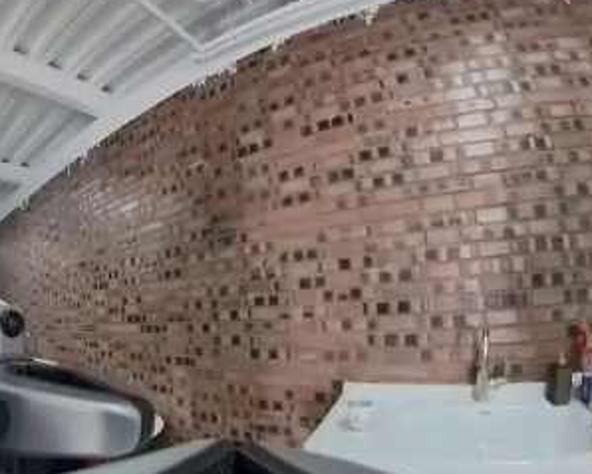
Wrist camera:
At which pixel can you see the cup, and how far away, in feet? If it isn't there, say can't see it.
(356, 415), 2.5 ft

